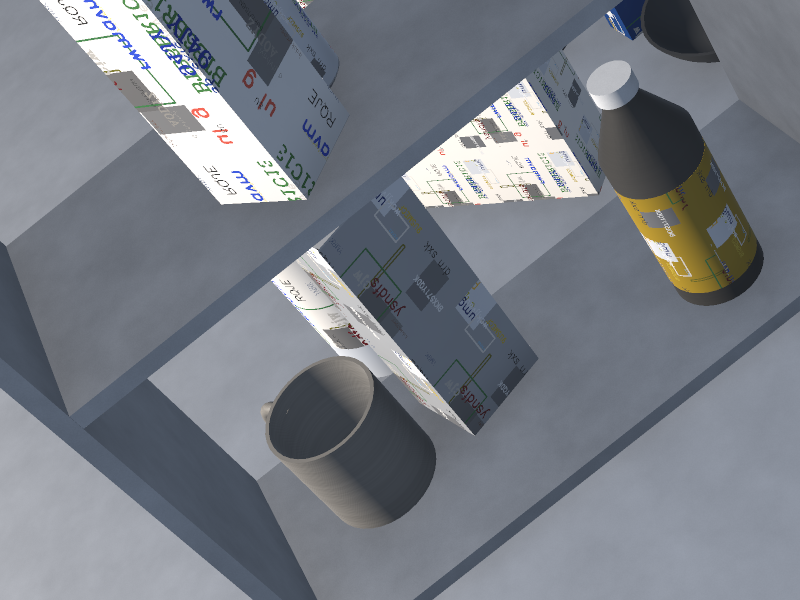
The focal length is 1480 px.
The direct distance between the mug at pixel 367,458 and the spot at 502,513 works out to 10.0 centimetres.
The box at pixel 421,307 has a depth from the camera of 99.7 centimetres.
Of the two, the spot at 501,159 and the mug at pixel 367,458, the farther is the spot at 501,159.
